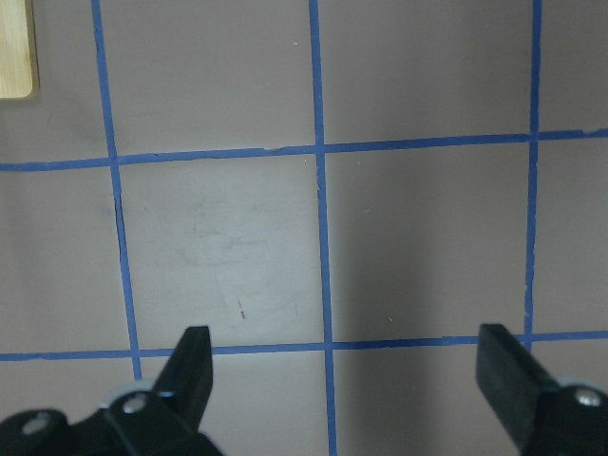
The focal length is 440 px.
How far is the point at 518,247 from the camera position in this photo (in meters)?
0.510

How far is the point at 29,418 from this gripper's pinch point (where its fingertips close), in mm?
97

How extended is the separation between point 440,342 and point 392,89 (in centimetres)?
29.9

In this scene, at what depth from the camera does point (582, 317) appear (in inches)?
20.56

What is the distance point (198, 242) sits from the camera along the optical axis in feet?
1.702

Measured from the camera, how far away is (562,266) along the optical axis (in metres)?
0.513

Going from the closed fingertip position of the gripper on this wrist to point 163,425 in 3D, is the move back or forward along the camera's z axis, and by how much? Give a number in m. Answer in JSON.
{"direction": "back", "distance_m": 0.069}

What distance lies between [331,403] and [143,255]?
11.36 inches

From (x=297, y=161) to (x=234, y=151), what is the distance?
73 mm

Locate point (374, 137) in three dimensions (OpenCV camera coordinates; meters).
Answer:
(0.070, -0.099, 0.495)

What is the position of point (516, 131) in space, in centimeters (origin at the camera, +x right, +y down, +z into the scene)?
(22.6, -10.5, 49.0)

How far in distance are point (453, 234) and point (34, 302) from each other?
505mm

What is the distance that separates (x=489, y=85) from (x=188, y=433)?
49.4cm

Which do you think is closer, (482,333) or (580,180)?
(482,333)

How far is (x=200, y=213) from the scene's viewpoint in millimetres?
513

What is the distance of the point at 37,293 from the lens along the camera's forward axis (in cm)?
53.3

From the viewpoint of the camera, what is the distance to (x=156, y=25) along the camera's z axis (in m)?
0.482

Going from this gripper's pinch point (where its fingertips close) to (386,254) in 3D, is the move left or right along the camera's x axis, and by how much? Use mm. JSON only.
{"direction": "right", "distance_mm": 75}

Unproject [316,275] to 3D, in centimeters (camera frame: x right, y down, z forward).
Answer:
(0.6, 5.7, 52.1)

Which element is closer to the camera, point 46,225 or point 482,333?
point 482,333

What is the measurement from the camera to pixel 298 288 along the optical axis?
0.524 m

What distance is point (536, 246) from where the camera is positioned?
0.510 metres

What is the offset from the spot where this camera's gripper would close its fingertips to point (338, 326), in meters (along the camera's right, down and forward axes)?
(0.021, 0.081, 0.372)

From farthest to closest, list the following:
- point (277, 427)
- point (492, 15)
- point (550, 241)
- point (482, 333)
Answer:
point (277, 427) > point (550, 241) > point (492, 15) > point (482, 333)

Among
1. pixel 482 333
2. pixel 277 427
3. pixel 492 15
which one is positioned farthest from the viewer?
pixel 277 427

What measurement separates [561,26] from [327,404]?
504mm
